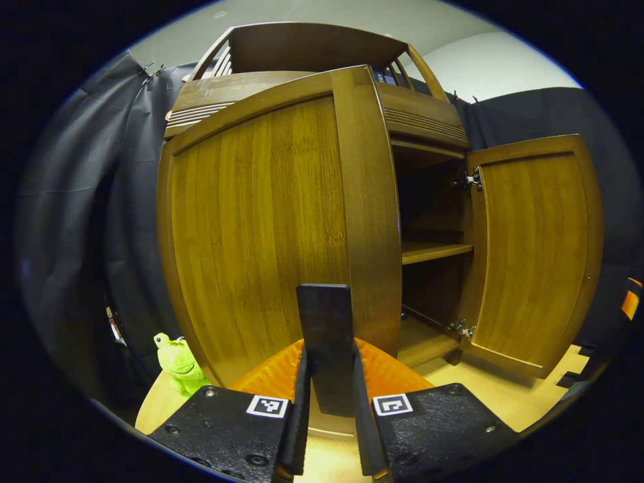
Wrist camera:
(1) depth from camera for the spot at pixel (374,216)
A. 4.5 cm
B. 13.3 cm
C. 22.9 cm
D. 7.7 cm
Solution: B. 13.3 cm
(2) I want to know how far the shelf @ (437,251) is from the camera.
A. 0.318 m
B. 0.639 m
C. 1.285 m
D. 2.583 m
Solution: A. 0.318 m
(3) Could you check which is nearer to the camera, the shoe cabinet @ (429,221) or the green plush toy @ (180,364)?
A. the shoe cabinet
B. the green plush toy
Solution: B. the green plush toy
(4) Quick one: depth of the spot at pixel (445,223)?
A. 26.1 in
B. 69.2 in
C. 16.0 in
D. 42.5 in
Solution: C. 16.0 in
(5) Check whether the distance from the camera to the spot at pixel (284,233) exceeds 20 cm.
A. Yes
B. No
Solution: B. No
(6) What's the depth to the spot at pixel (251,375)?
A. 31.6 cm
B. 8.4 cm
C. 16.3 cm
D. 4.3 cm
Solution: B. 8.4 cm
